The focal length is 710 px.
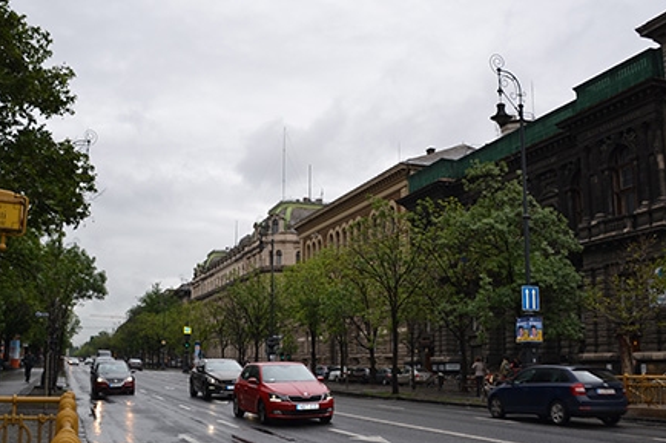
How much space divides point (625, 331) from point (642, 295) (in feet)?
5.35

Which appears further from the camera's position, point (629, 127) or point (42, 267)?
point (629, 127)

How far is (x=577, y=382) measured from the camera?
1780cm

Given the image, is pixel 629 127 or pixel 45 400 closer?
pixel 45 400

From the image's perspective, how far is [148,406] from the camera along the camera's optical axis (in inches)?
985

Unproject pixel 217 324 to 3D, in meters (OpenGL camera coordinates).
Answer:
(-12.14, -10.78, -73.82)

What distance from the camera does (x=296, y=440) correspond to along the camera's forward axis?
561 inches

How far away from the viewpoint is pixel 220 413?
2182cm

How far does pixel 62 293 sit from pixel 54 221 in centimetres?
1105

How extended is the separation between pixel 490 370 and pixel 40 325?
44.7m

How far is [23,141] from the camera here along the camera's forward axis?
18.5m

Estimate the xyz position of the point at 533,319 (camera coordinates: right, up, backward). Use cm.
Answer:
(686, -337, -2435)

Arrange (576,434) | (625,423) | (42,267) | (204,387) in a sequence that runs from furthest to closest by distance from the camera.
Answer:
(204,387) > (42,267) > (625,423) > (576,434)

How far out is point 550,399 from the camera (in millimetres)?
18325

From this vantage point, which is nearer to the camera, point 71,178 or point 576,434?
point 576,434

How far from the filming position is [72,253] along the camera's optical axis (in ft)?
120

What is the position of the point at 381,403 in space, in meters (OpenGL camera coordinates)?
(1.93, -7.31, -28.28)

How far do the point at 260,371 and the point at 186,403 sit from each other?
28.6ft

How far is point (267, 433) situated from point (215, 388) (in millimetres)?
12715

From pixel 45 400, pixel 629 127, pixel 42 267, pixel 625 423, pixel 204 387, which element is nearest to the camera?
pixel 45 400

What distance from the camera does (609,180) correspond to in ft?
117

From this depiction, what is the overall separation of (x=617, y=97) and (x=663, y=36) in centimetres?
331

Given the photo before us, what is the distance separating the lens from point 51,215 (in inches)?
768
